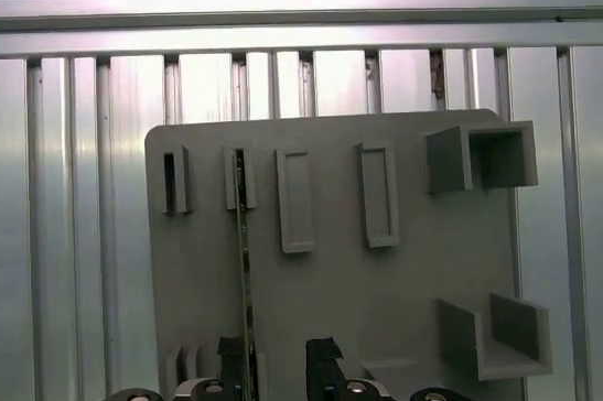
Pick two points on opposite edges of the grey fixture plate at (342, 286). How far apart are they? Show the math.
True size ≈ 20.8 cm
Opposite edges: (154, 290), (513, 269)
Apparent size = √((513 − 154)² + (290 − 269)²) = 360 px
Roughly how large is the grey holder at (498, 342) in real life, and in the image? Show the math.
True size ≈ 5.4 cm
Opposite edges: (439, 341), (548, 332)
Apparent size = √((548 − 439)² + (341 − 332)²) = 109 px
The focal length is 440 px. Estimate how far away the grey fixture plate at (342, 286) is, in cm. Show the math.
Distance from the camera = focal length × true size / apparent size = 440 × 20.8 / 360 = 25.4 cm
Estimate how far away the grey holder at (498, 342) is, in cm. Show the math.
Distance from the camera = focal length × true size / apparent size = 440 × 5.4 / 109 = 21.8 cm
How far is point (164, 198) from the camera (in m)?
0.223
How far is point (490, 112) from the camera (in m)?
0.257
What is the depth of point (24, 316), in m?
0.247
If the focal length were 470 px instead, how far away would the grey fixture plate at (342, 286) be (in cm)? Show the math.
Distance from the camera = focal length × true size / apparent size = 470 × 20.8 / 360 = 27.2 cm
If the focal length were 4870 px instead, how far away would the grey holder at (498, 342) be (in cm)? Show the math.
Distance from the camera = focal length × true size / apparent size = 4870 × 5.4 / 109 = 241.3 cm
